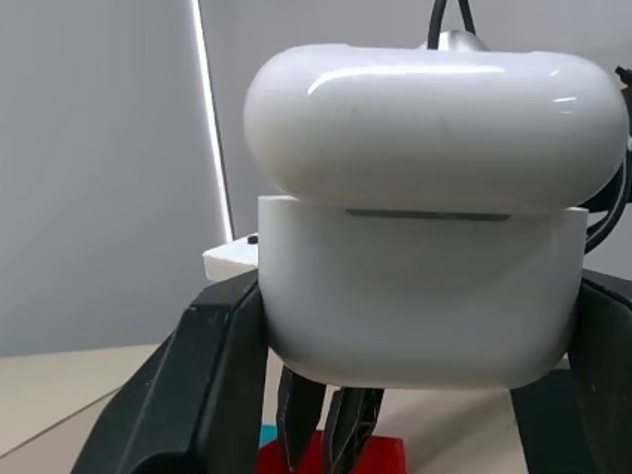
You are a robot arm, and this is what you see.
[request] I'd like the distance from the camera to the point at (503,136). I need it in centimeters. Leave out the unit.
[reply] 7.1
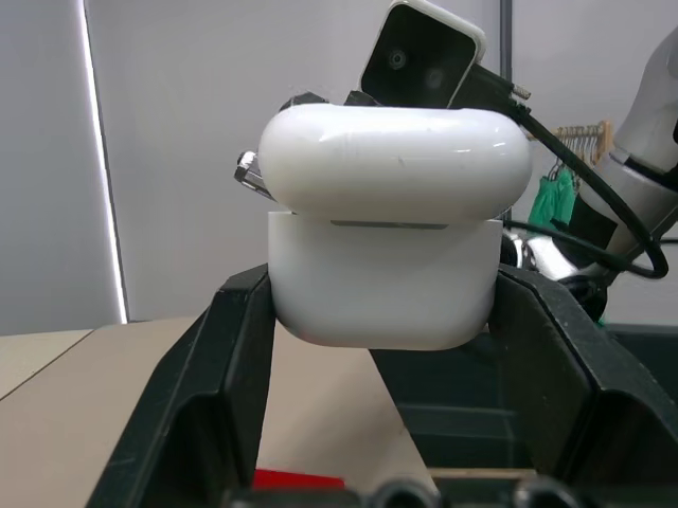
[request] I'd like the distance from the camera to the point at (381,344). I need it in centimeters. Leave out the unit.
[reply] 9.1
